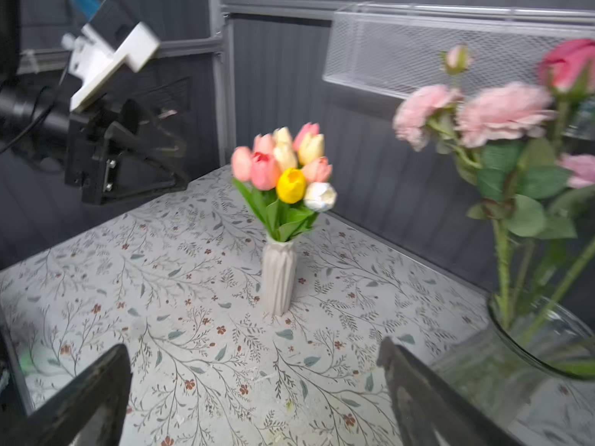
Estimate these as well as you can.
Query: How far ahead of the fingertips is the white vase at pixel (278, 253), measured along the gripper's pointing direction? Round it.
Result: 28 cm
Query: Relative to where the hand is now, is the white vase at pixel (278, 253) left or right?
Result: right
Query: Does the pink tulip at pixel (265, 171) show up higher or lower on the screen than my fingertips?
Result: higher
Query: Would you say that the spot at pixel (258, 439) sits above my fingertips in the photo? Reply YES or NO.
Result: NO
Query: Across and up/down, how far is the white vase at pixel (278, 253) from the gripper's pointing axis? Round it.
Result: 3 cm to the right, 16 cm down
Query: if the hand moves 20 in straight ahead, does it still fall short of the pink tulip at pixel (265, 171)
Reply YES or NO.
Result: NO
